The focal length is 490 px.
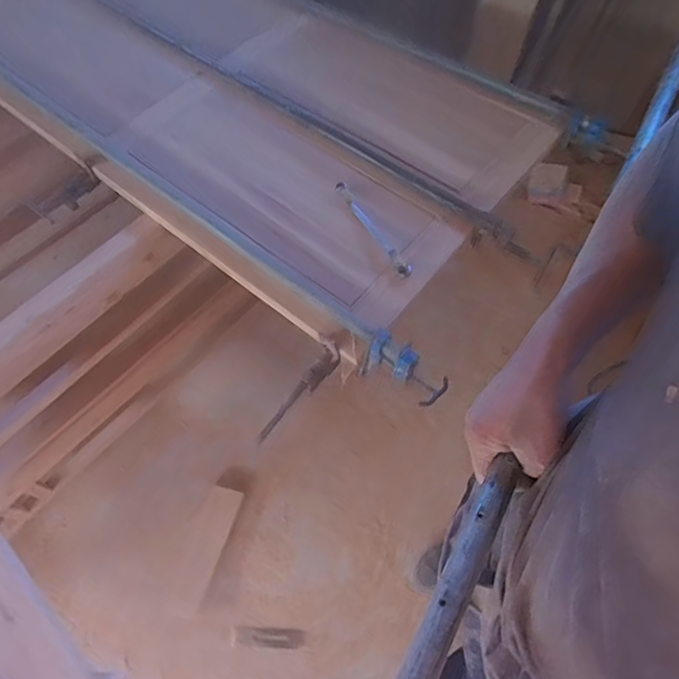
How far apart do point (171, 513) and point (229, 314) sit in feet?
1.894

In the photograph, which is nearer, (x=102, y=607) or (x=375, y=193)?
(x=375, y=193)

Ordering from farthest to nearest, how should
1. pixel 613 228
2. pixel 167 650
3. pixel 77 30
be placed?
pixel 77 30
pixel 167 650
pixel 613 228

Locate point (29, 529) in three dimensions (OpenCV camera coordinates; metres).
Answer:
(-0.850, 0.521, 1.346)

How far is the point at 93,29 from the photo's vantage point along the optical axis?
52.36 inches

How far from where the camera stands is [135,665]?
1.203m

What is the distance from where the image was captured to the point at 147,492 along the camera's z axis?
1.372 metres

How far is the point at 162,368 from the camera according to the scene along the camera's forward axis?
1.433 meters

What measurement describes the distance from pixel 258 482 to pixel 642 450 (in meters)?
1.279

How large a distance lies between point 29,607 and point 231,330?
902 mm

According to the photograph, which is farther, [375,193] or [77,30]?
[77,30]

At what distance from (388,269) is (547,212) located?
112.4 centimetres

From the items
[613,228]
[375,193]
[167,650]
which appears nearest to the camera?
[613,228]

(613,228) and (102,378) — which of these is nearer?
(613,228)

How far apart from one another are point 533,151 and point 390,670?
1275 millimetres

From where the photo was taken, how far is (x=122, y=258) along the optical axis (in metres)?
1.029

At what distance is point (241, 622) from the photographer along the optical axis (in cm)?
125.8

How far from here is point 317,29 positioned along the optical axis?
1200 millimetres

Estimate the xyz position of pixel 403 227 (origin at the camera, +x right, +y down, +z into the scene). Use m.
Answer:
(0.125, -0.218, 0.956)

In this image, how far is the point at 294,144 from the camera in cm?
106.7

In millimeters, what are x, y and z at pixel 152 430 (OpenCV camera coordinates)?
(-551, 269, 1446)

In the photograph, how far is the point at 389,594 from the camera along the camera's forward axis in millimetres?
1290

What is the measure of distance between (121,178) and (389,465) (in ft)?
3.368
